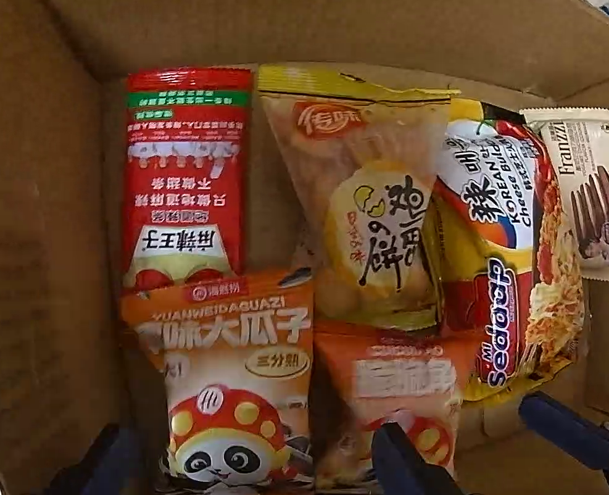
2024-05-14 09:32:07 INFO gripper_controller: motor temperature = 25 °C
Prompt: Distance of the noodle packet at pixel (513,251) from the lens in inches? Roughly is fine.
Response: approximately 7 inches

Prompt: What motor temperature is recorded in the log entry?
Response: 25 °C

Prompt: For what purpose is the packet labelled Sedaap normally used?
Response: Preparing a meal of instant noodles.

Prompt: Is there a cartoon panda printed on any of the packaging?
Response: Yes, a cartoon panda is printed on the packaging.

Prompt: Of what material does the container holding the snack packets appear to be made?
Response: It appears to be made of brown cardboard.

